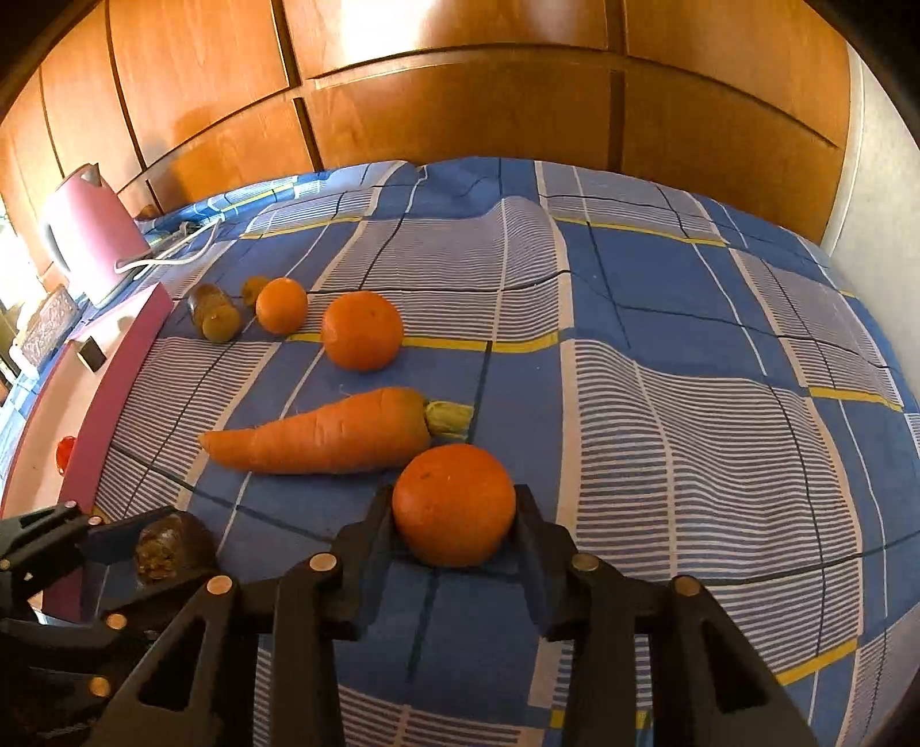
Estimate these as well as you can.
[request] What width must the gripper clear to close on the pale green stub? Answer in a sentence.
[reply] For the pale green stub, the width is 1.7 cm.
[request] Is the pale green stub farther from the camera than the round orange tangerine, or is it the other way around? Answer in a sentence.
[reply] For the pale green stub versus the round orange tangerine, the deeper object is the pale green stub.
